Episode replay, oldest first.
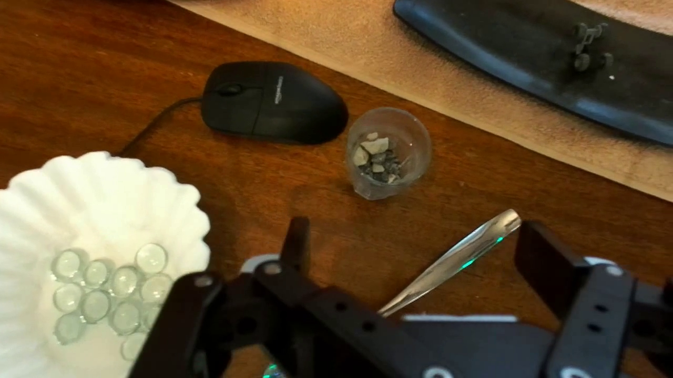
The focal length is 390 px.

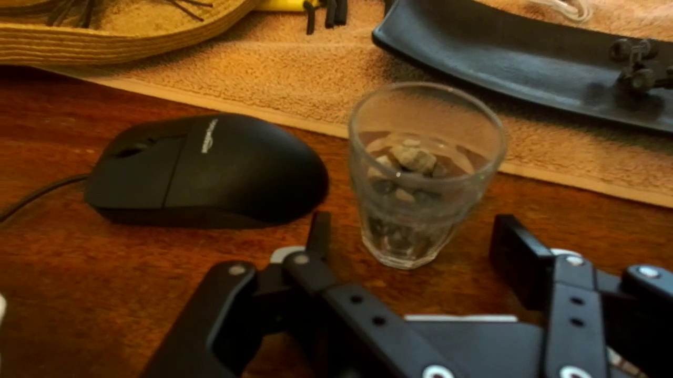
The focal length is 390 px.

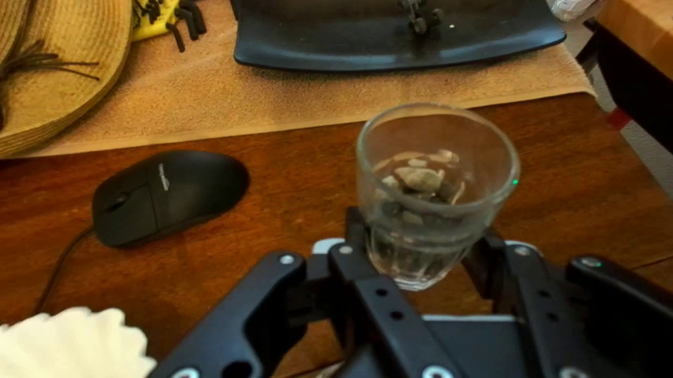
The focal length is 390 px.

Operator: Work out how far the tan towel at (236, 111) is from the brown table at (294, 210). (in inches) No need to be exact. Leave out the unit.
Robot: 4
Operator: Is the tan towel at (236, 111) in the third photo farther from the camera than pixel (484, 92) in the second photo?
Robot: yes
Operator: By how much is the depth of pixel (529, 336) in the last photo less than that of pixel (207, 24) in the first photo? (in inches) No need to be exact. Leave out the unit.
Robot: 9
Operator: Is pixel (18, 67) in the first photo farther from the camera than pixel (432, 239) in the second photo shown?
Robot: yes
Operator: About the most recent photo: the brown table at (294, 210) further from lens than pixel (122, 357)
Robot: yes
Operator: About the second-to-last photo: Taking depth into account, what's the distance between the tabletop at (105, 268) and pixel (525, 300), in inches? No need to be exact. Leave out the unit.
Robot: 6
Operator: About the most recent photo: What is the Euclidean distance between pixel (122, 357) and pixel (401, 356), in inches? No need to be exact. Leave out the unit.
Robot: 8
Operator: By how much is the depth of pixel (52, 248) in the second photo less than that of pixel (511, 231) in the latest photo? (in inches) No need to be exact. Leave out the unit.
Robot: 4
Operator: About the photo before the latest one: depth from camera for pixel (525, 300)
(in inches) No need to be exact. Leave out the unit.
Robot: 5
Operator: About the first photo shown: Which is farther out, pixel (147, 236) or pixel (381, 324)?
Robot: pixel (147, 236)
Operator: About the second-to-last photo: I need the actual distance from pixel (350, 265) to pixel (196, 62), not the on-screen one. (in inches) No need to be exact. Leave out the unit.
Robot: 7
